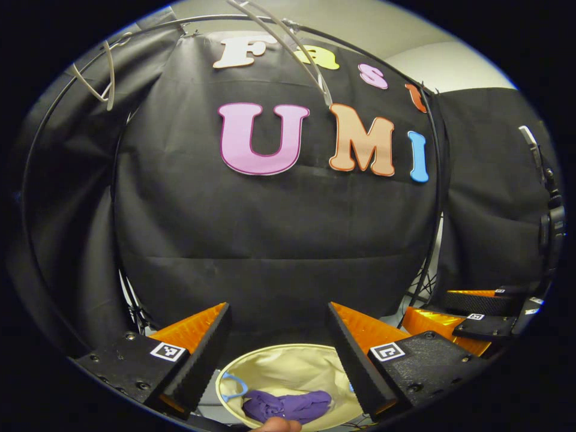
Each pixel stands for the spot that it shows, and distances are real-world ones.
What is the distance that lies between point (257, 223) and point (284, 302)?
353mm

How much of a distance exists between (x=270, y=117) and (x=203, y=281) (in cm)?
64.1

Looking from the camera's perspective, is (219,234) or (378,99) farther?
(378,99)

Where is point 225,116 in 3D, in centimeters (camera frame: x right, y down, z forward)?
(-19.3, -35.6, 50.5)

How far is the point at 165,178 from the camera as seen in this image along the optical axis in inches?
18.09

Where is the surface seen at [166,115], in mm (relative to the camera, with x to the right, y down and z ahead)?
(-375, -361, 430)

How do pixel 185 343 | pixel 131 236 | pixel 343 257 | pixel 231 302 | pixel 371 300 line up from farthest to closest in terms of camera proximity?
pixel 371 300
pixel 343 257
pixel 231 302
pixel 131 236
pixel 185 343

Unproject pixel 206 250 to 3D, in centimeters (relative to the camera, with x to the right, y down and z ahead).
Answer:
(-25.0, 12.0, 53.9)

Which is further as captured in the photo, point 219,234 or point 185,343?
point 219,234

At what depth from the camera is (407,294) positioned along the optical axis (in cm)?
120.9

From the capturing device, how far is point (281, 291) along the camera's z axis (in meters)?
0.63

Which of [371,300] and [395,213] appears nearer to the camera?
[395,213]

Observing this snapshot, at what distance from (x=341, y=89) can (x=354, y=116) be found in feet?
0.57

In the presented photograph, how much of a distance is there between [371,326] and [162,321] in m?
0.80

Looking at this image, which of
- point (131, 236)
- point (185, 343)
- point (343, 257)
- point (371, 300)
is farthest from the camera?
point (371, 300)

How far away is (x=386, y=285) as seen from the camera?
78.0cm

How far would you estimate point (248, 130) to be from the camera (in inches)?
20.79

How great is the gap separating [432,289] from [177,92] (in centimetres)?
184.6

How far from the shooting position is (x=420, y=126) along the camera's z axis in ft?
2.27

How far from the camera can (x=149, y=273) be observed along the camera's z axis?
478 mm

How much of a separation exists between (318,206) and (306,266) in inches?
9.26

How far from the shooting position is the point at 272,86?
523 mm

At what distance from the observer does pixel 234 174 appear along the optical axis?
0.53 m
